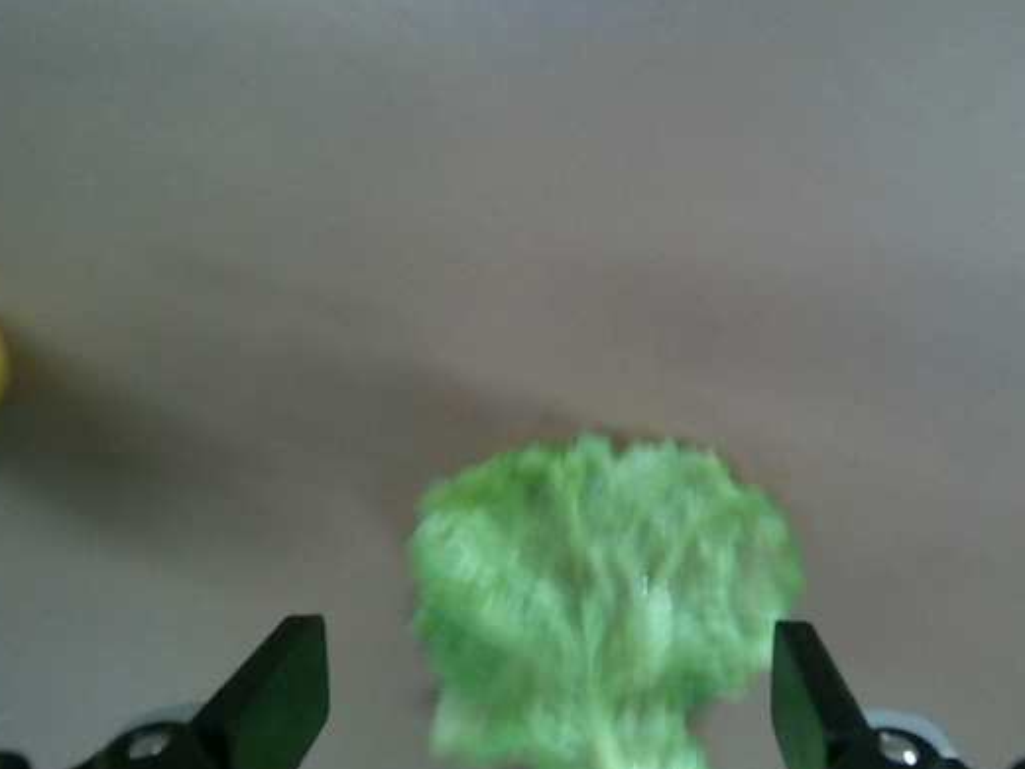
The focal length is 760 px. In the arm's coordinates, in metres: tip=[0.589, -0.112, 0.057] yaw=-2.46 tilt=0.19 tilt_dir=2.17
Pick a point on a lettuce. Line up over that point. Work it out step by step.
Lettuce: at (604, 585)
Going straight down, the gripper lands at: (569, 516)
Error right in the image ~ 0.009 m
Error up in the image ~ -0.020 m
Image right, in the arm's axes = (cos(yaw), sin(yaw)) = (cos(-2.46), sin(-2.46)) = (-0.777, -0.630)
Image up, in the arm's axes = (-sin(yaw), cos(yaw)) = (0.630, -0.777)
Move = error right * image right + error up * image up = 0.009 * (-0.777, -0.630) + (-0.020) * (0.630, -0.777) = (-0.020, 0.010) m
New position = tip + move = (0.589, -0.112) + (-0.020, 0.010) = (0.569, -0.102) m
Distance to move = sqrt((-0.020)**2 + 0.010**2) = 0.022 m
Lined up to begin with (within 0.02 m)? 0.022 >= 0.02, so no
